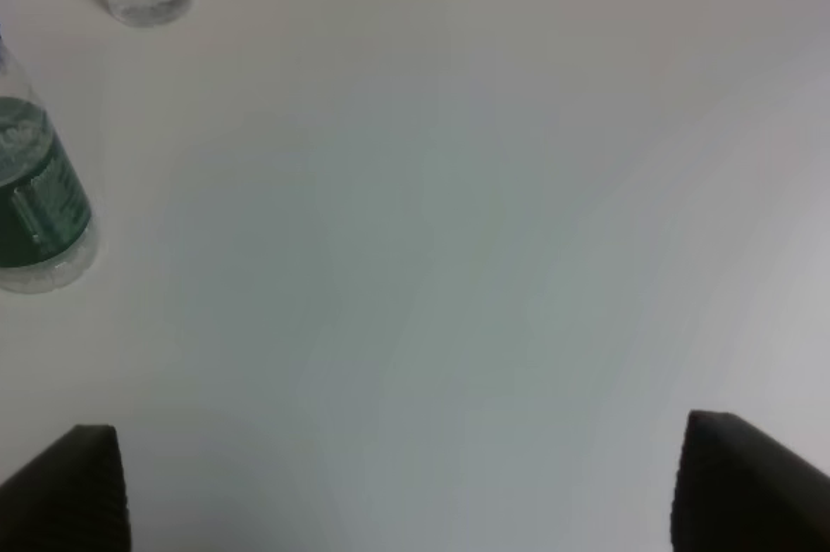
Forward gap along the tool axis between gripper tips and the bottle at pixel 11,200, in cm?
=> 24.4 centimetres
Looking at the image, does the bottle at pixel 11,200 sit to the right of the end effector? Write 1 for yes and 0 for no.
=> 0
